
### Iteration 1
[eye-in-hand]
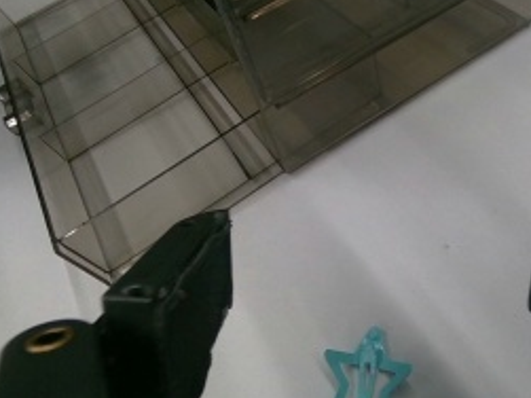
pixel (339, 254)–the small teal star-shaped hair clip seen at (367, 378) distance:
0.042 m
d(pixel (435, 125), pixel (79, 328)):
0.150 m

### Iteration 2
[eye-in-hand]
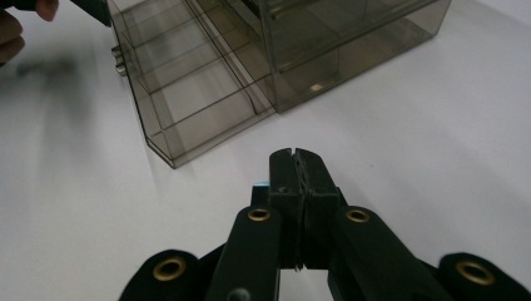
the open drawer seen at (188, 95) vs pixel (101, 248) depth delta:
0.055 m
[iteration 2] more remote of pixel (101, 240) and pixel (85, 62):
pixel (85, 62)
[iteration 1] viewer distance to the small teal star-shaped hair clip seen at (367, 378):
0.130 m
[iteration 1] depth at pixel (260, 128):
0.167 m
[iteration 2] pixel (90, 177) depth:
0.186 m
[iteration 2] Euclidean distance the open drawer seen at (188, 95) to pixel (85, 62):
0.134 m
